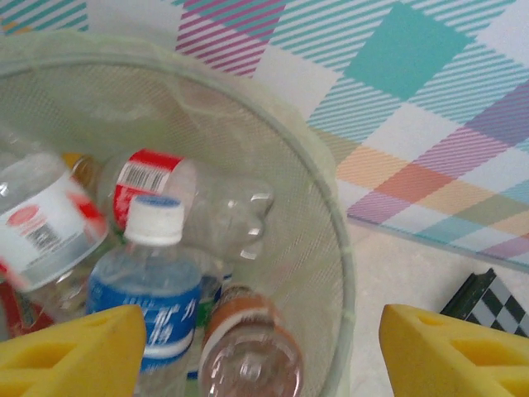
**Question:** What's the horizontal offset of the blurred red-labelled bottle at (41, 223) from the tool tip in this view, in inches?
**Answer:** 4.6in to the left.

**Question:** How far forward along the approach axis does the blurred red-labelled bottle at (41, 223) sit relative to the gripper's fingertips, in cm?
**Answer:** 7.9cm.

